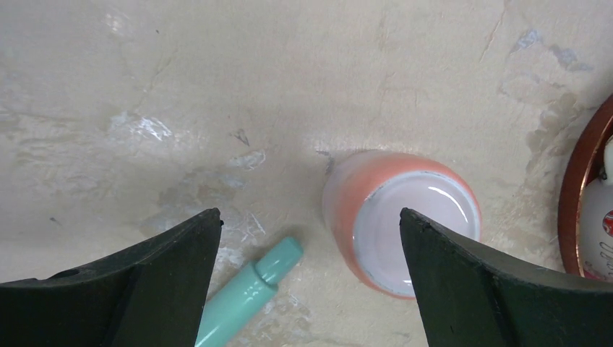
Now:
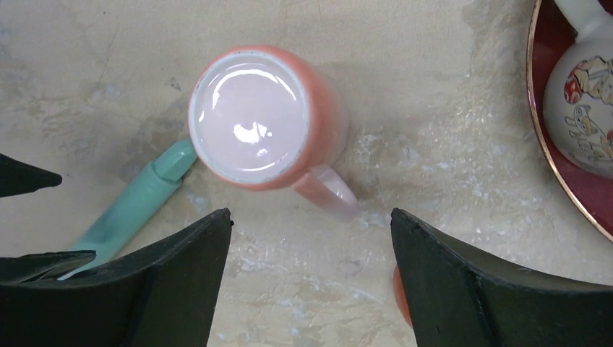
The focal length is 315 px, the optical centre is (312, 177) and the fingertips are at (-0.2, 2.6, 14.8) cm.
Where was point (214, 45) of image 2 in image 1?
[299, 106]
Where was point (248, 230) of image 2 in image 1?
[303, 301]
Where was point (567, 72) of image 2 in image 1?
[606, 210]
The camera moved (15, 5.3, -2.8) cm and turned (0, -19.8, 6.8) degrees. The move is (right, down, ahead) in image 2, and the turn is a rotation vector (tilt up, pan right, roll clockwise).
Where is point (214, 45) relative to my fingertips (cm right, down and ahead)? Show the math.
In image 1: (299, 106)
Lens distortion: small
Corrected for the turn = (299, 106) rotated by (0, 19.8, -6.8) degrees = (402, 98)
Shift in x = 402 − 214 = 188 px
Pixels from centre = 402 − 312 = 90 px
Depth = (focal length × move right − pixels from centre × move ahead) / shift = (315 × 15 − 90 × (-2.8)) / 188 = (4725 − (-252)) / 188 = 4977 / 188 = 26.5 cm
Right of the camera ≈ -8.3 cm
Down from the camera ≈ -11.2 cm
Offset = (right, down, depth) − fingertips = (-8.3, -11.2, 26.5) − (-0.2, 2.6, 14.8) = (-8.1, -13.8, 11.7) cm
If I closed now, would that point be between the fingertips? no
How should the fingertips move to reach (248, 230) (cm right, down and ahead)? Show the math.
In image 1: (303, 301)
Lens distortion: small
Corrected for the turn = (303, 301) rotated by (0, 19.8, -6.8) degrees = (431, 302)
Shift in x = 431 − 248 = 183 px
Pixels from centre = 431 − 312 = 119 px
Depth = (focal length × move right − pixels from centre × move ahead) / shift = (315 × 15 − 119 × (-2.8)) / 183 = (4725 − (-333.2)) / 183 = 5058.2 / 183 = 27.6 cm
Right of the camera = (x − centre x) × depth / focal length = (248 − 312) × 27.6 / 315 = -5.6 cm
Down from the camera = (y − centre y) × depth / focal length = (230 − 177) × 27.6 / 315 = 4.6 cm
Offset = (right, down, depth) − fingertips = (-5.6, 4.6, 27.6) − (-0.2, 2.6, 14.8) = (-5.4, 2.0, 12.8) cm
If I closed now, would that point be between the fingertips? no
